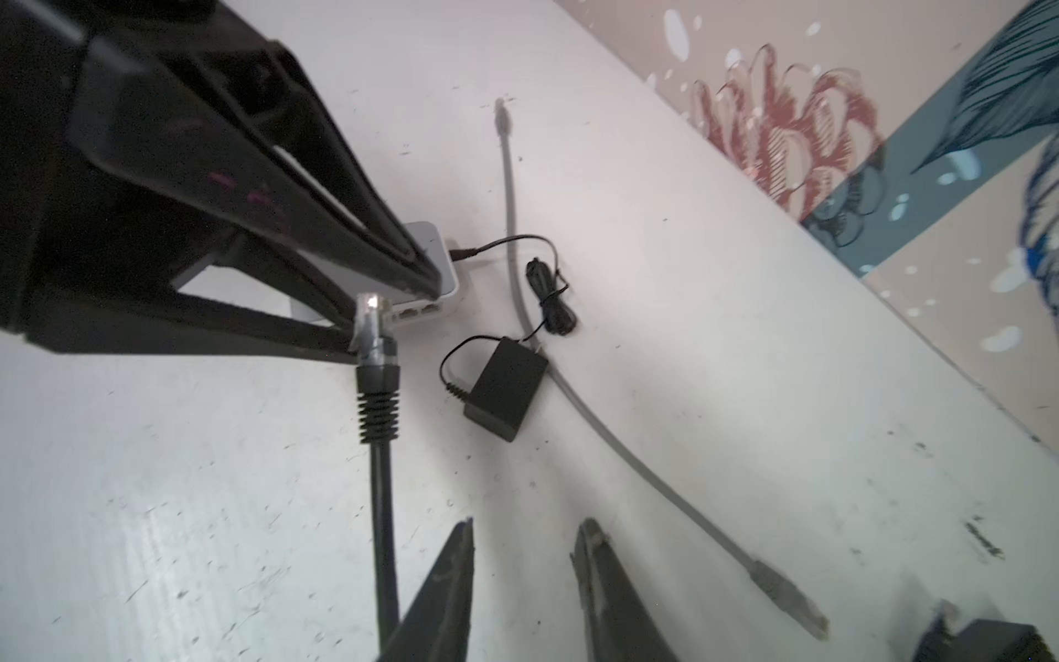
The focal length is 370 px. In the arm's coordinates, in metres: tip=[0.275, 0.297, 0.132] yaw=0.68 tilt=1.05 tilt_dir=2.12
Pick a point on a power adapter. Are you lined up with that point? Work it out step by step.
Power adapter: at (498, 401)
Going straight down, the gripper lands at: (469, 560)
Offset right in the image ≈ 0.008 m
Offset up in the image ≈ 0.075 m
Image right, in the arm's axes = (cos(yaw), sin(yaw)) = (cos(0.68), sin(0.68)) = (0.778, 0.629)
Image up, in the arm's axes = (-sin(yaw), cos(yaw)) = (-0.629, 0.778)
Move = offset right * image right + offset up * image up = 0.008 * (0.778, 0.629) + 0.075 * (-0.629, 0.778) = (-0.041, 0.063) m
New position = tip + move = (0.275, 0.297) + (-0.041, 0.063) = (0.234, 0.360) m
Distance to move = sqrt((-0.041)^2 + 0.063^2) = 0.075 m
Lined up (within 0.02 m)? 0.075 >= 0.02, so no
